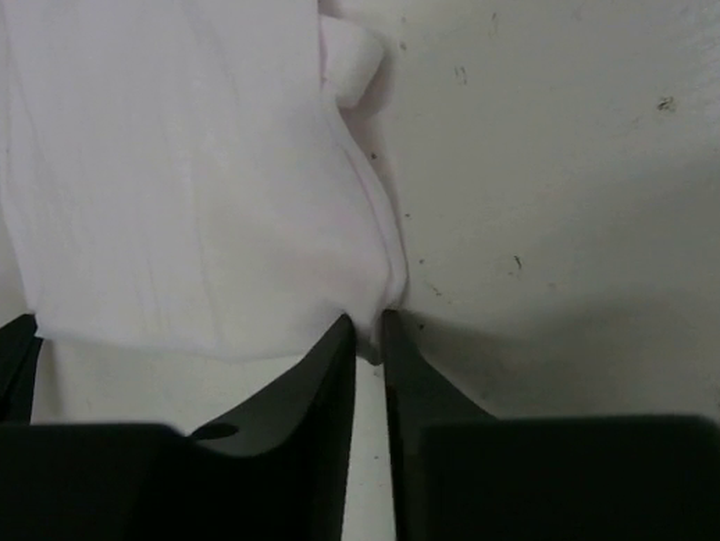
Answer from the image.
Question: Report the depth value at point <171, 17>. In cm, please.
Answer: That's 20.1 cm.

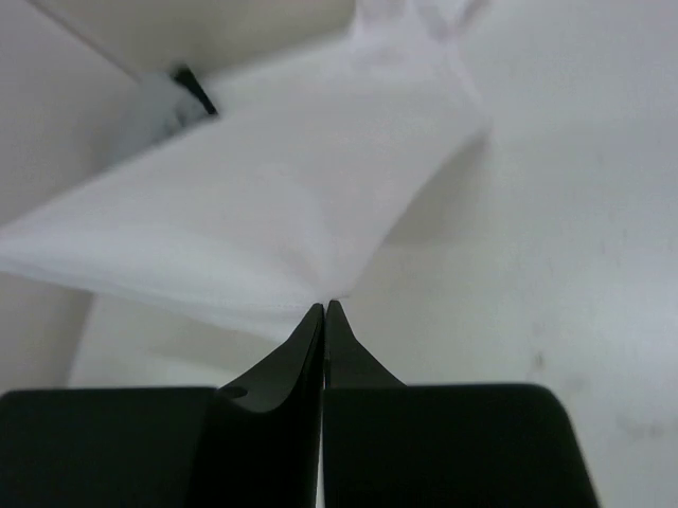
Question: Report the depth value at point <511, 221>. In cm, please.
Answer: That's 38.9 cm.

